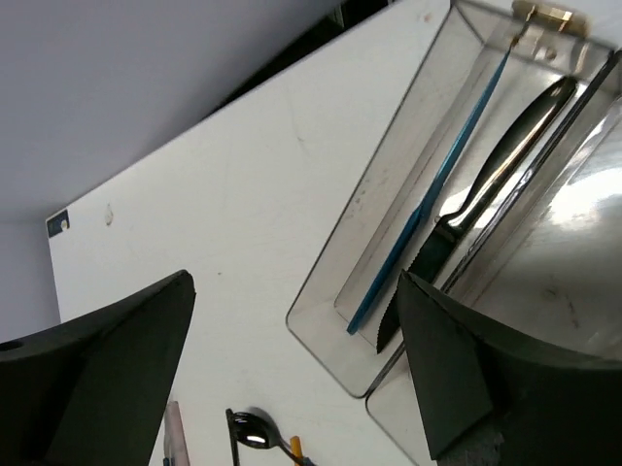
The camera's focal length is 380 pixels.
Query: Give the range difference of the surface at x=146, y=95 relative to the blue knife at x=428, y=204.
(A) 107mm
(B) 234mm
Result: A
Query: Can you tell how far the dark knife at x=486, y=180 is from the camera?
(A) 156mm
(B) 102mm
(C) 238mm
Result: C
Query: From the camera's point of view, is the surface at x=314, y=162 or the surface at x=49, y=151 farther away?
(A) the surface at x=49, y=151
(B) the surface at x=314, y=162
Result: A
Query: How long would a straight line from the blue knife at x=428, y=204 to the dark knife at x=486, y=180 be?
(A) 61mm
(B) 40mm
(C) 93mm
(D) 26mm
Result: B
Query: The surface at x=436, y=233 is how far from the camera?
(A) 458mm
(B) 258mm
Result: B
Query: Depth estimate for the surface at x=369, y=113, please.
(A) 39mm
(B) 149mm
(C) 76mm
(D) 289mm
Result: D
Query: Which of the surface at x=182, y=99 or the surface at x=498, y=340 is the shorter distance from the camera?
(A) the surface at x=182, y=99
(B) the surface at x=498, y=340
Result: B
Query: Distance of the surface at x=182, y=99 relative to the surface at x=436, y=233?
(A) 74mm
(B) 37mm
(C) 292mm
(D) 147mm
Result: C
